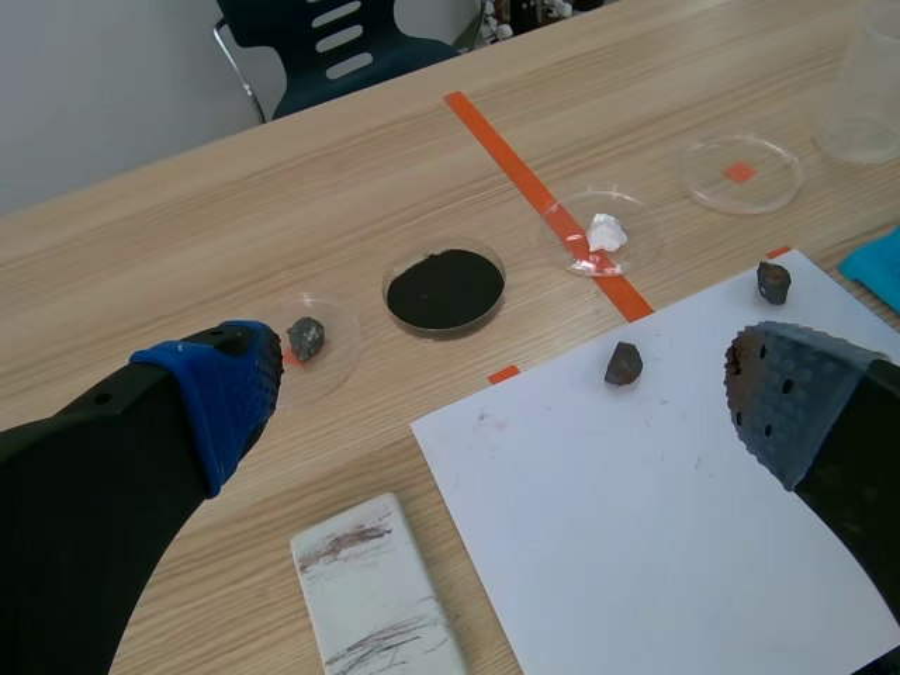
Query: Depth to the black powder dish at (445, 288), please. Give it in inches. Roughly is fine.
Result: Approx. 16 in.
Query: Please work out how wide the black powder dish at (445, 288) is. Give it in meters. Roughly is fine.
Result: Approx. 0.09 m.
